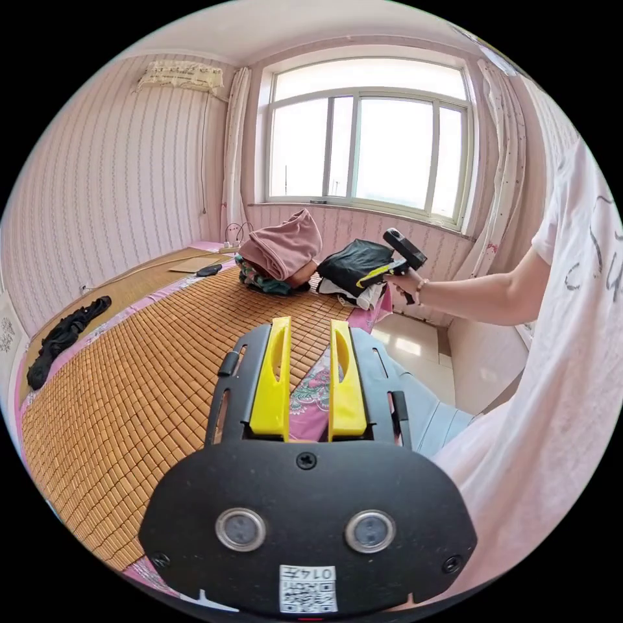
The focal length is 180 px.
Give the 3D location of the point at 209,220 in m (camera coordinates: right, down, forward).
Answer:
(-1.377, -1.293, 2.004)

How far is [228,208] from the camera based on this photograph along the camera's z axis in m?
1.948

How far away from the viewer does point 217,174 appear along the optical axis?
5.802ft

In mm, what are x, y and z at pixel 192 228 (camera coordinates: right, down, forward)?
(-1522, -1124, 1841)

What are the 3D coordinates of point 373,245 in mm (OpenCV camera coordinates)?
(343, -411, 966)

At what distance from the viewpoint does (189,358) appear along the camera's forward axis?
0.539 meters

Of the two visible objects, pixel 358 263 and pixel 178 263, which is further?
pixel 178 263

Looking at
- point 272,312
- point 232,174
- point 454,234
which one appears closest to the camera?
point 272,312

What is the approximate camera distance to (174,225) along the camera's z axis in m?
1.617

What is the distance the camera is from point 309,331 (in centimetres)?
70.0

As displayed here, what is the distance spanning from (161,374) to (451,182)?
99.12 inches

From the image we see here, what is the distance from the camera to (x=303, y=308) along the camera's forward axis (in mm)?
828

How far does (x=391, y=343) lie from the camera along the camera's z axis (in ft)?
5.053

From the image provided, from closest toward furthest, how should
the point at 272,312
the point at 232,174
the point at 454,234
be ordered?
the point at 272,312, the point at 454,234, the point at 232,174

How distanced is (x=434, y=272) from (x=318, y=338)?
156.3 cm

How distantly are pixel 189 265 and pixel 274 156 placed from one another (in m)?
1.845

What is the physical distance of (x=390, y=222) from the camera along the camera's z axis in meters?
1.527

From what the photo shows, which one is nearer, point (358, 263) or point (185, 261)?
point (358, 263)

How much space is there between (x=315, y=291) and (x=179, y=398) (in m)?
0.776

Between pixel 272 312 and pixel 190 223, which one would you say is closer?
pixel 272 312

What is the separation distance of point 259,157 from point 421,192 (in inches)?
77.53

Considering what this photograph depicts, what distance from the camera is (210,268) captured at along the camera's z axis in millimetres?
1216

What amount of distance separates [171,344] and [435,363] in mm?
1796
